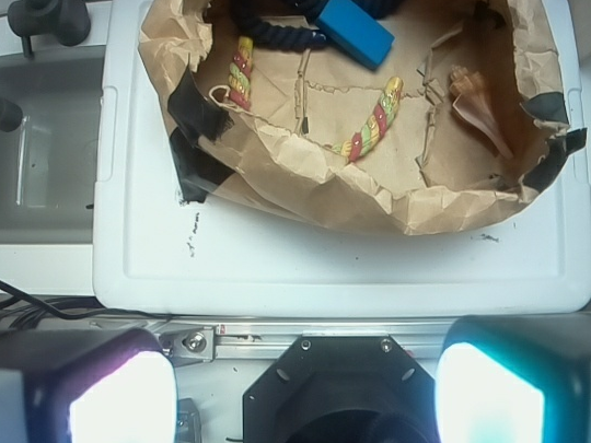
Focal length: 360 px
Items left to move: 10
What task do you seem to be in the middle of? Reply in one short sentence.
I seem to be picking items out of, or placing them into, an open container.
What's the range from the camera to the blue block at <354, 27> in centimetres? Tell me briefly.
The blue block at <354, 27> sits about 30 centimeters away.
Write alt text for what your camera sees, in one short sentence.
A crumpled brown paper container holding a blue block, a shell, dark rope and colourful twisted pieces, seen from above a robot gripper.
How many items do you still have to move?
10 items
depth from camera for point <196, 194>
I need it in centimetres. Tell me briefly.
Looks like 30 centimeters.
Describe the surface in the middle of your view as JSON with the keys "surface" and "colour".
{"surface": "smooth plastic-looking lid or tray with a raised rim", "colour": "white"}
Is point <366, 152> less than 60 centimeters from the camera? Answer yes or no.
Yes
